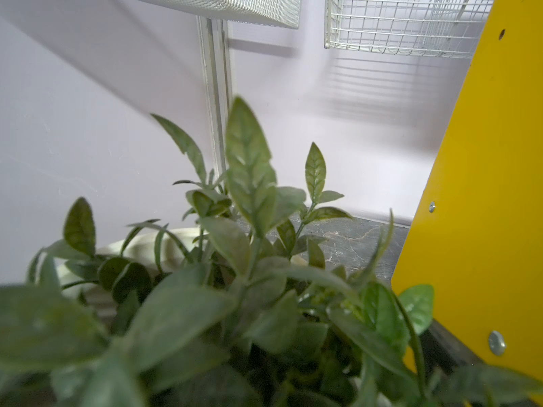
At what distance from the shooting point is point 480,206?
0.141 metres

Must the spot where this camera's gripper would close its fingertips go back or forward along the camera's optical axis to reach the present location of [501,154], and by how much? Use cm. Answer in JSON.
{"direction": "forward", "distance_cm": 3.5}

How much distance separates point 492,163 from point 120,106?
35.3cm

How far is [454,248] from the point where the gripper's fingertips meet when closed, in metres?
0.151

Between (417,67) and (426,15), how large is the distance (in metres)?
0.064

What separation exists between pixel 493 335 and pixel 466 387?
0.081m

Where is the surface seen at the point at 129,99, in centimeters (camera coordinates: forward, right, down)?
(28.5, -16.3, -11.4)

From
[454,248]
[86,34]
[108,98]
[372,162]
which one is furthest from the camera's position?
[372,162]

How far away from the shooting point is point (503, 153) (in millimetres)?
127

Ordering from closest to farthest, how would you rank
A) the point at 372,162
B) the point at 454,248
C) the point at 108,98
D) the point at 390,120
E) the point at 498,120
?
the point at 498,120 < the point at 454,248 < the point at 108,98 < the point at 390,120 < the point at 372,162

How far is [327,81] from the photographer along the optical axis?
1.248ft

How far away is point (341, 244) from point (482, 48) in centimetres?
28.1

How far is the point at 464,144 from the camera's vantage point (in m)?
0.172

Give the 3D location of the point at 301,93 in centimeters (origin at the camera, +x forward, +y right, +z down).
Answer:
(40.3, 5.5, -18.4)

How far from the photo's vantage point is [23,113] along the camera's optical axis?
0.203 m

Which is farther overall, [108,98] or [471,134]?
[108,98]

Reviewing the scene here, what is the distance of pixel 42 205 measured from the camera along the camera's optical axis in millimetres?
234

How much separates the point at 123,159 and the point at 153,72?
11.0 centimetres

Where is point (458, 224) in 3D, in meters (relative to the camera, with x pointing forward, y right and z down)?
(0.163, 0.146, 0.015)

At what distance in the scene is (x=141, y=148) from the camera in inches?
12.33

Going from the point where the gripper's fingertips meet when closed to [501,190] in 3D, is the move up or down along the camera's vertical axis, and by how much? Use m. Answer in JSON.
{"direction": "up", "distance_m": 0.057}

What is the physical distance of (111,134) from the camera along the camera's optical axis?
275 mm

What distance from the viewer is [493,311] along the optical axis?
113 millimetres

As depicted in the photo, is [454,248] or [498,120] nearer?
[498,120]

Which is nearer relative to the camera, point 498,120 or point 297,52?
point 498,120

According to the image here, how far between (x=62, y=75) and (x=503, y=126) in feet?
1.149

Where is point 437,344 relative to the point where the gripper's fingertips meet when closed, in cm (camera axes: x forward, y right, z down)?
(-2.0, 4.8, -0.4)
